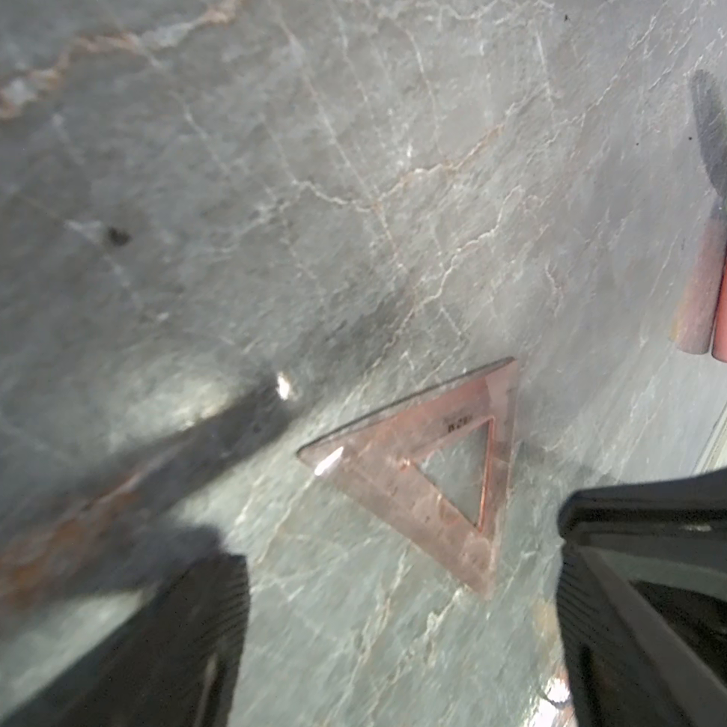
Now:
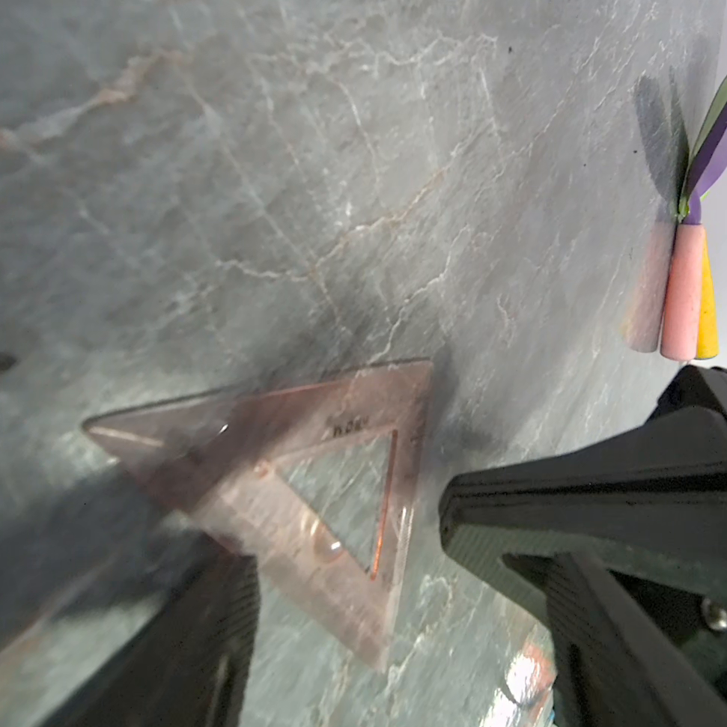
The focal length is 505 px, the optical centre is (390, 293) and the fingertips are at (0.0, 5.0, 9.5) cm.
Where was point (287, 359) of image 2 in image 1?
[349, 284]
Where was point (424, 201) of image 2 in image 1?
[478, 155]
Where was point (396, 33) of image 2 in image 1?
out of view
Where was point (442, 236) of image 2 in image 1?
[495, 193]
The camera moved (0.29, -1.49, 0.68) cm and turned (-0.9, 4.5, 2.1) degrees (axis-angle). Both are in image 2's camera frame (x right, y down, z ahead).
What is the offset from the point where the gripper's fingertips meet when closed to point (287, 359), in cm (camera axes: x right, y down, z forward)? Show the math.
Match in image 1: (349, 284)
Lens distortion: small
Corrected for the turn = (349, 284) rotated by (0.9, -4.5, -2.1) degrees = (308, 278)
Disparity in y = 278 − 359 = -81 px
Pixels from centre = 278 − 293 = -15 px
Depth = (focal length × move down − pixels from centre × move ahead) / disparity = (505 × (-1.49) − (-15) × 0.68) / (-81) = (-752.45 − (-10.2)) / (-81) = -742.25 / (-81) = 9.2 cm
Right of the camera = (x − centre x) × depth / focal length = (287 − 390) × 9.2 / 505 = -1.9 cm
Down from the camera = (y − centre y) × depth / focal length = (359 − 293) × 9.2 / 505 = 1.2 cm
From the fingertips = (right, down, depth) − fingertips = (-1.9, 1.2, 9.2) − (0.0, 5.0, 9.5) = (-1.9, -3.8, -0.3) cm
Would closing now pinch that exact spot? no
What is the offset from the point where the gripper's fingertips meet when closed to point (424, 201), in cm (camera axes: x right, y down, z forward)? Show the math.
Match in image 1: (478, 155)
Lens distortion: small
Corrected for the turn = (478, 155) rotated by (0.9, -4.5, -2.1) degrees = (433, 145)
Disparity in y = 145 − 201 = -56 px
Pixels from centre = 145 − 293 = -148 px
Depth = (focal length × move down − pixels from centre × move ahead) / disparity = (505 × (-1.49) − (-148) × 0.68) / (-56) = (-752.45 − (-100.64)) / (-56) = -651.81 / (-56) = 11.6 cm
Right of the camera = (x − centre x) × depth / focal length = (424 − 390) × 11.6 / 505 = 0.8 cm
Down from the camera = (y − centre y) × depth / focal length = (201 − 293) × 11.6 / 505 = -2.1 cm
From the fingertips = (right, down, depth) − fingertips = (0.8, -2.1, 11.6) − (0.0, 5.0, 9.5) = (0.8, -7.1, 2.1) cm
Would closing now pinch that exact spot? no
